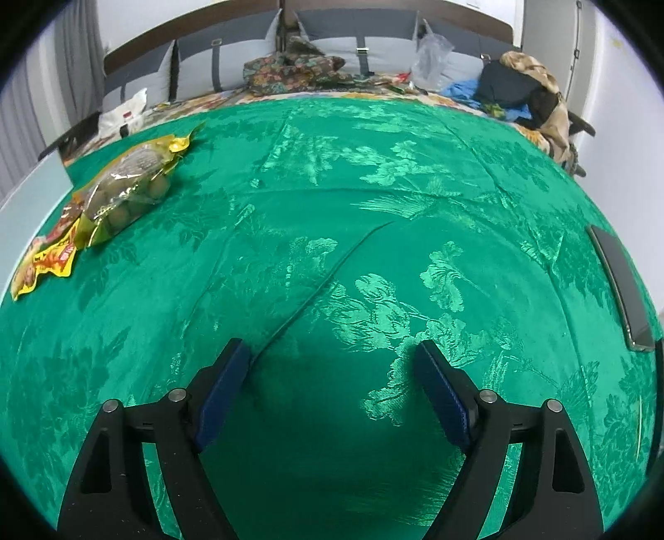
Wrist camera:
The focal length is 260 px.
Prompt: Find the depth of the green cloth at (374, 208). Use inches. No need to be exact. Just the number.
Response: 7

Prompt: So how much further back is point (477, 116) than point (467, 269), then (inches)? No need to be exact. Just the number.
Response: 10

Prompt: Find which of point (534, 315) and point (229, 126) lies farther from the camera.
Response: point (229, 126)

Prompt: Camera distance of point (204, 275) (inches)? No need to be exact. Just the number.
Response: 6

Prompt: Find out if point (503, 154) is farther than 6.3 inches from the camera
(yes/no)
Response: yes

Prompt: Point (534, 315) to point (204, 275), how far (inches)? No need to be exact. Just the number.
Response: 8

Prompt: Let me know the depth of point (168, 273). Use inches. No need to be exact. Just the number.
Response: 6

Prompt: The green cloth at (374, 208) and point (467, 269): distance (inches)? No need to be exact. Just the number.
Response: 3

